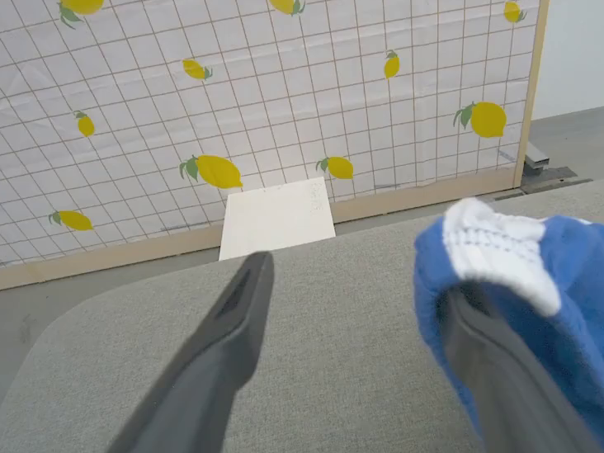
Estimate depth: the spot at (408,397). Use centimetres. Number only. 25.4
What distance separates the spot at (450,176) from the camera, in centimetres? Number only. 93.1
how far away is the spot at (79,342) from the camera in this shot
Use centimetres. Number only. 37.9
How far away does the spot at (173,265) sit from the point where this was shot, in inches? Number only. 39.0
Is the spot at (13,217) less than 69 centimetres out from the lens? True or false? false
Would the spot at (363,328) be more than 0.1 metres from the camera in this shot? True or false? true
